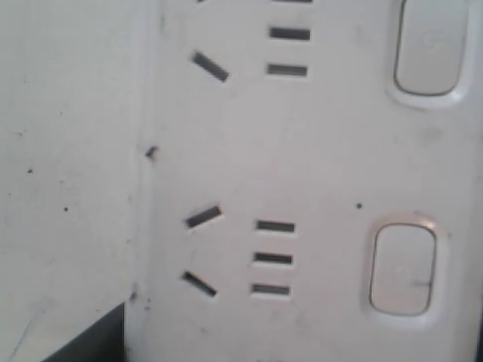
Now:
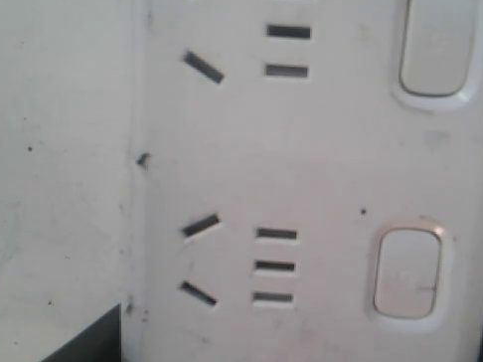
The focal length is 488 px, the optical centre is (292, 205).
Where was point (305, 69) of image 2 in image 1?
moved
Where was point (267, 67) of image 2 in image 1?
moved
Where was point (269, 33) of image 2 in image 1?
moved
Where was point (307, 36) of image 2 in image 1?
moved
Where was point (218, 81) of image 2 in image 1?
moved
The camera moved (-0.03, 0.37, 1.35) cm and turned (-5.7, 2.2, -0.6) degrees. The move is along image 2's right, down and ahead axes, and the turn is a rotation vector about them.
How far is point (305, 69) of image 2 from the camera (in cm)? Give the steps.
In image 1: it moved, so can't triangulate
Estimated depth ≈ 7.9 cm
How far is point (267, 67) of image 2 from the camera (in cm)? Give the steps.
In image 1: it moved, so can't triangulate
Estimated depth ≈ 7.9 cm
